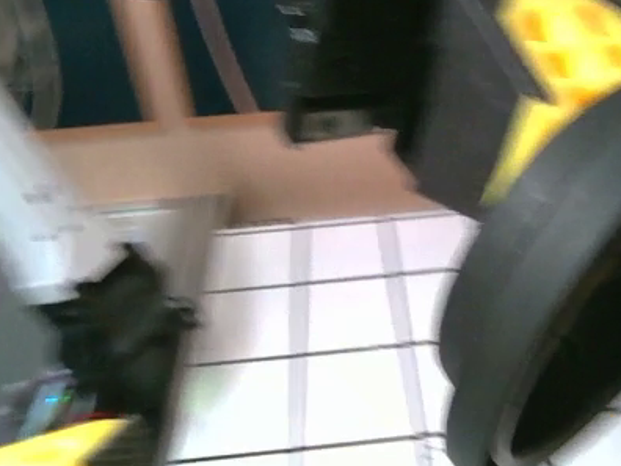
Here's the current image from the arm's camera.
[request] Of pixel (427, 110) and pixel (251, 457), which sits deeper in the scene? Answer in a sentence.
[reply] Pixel (251, 457) is farther.
[request] Of pixel (408, 352) and pixel (505, 29), which sits deeper in the scene? Answer in a sentence.
[reply] Pixel (408, 352) is farther.
[request] Of pixel (464, 339) and pixel (405, 427), which sits deeper in the scene? Answer in a sentence.
[reply] Pixel (405, 427) is farther.
[request] Calculate the distance from pixel (408, 352) to pixel (607, 435). Use inches. Tell me briefly.
[reply] About 7.2 in.
[request] depth of pixel (607, 435)
Use inches. Answer in a sentence.
[reply] The camera is 18.6 in from pixel (607, 435).
[request] How far are pixel (251, 457) and pixel (427, 110) from each other? Use inches. Tell me briefly.
[reply] 16.3 in
[request] I'm wondering how far pixel (405, 427) is from pixel (505, 29). Use inches. Answer in a sentence.
[reply] I'd say 16.8 in.
